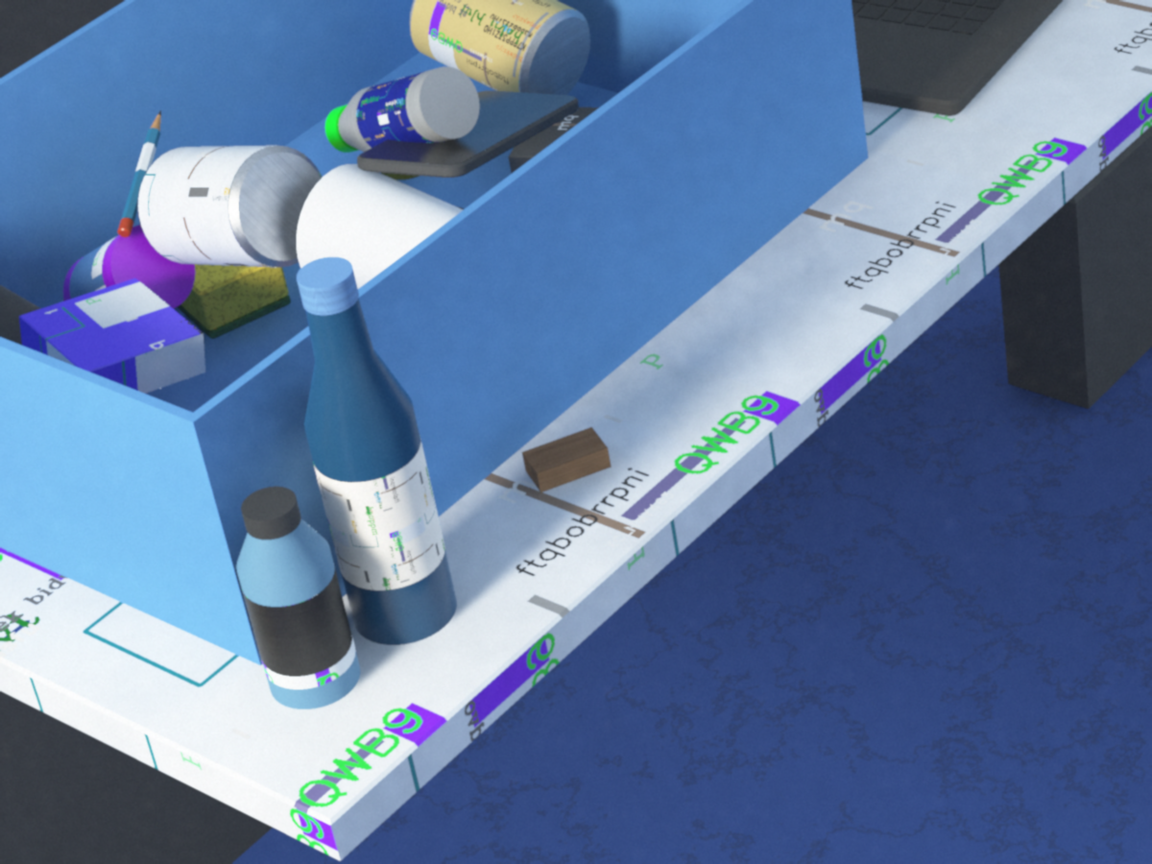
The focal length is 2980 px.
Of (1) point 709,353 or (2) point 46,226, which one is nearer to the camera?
(1) point 709,353

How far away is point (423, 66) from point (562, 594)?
2.133 ft

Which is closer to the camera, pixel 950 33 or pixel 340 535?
pixel 340 535

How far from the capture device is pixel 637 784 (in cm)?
285.2

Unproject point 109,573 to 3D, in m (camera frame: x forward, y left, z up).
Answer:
(1.731, 0.271, -0.082)

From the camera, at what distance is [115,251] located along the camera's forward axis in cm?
187.4

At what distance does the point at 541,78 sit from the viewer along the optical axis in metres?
2.043

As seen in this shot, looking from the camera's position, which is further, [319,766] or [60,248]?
[60,248]

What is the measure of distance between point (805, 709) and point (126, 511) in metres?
1.335

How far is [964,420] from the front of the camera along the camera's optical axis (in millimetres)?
3247

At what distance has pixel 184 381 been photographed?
1916mm

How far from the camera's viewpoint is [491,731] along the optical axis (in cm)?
294.8

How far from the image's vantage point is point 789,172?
194.9cm

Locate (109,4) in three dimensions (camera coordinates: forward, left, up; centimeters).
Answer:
(242.3, 37.9, 34.8)

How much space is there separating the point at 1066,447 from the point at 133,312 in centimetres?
157.8

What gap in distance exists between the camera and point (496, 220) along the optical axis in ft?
5.664

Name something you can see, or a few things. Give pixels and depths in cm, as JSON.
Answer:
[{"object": "bottle", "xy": [406, 111], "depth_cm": 181.8}]

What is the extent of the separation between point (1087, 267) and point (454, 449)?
1513 mm
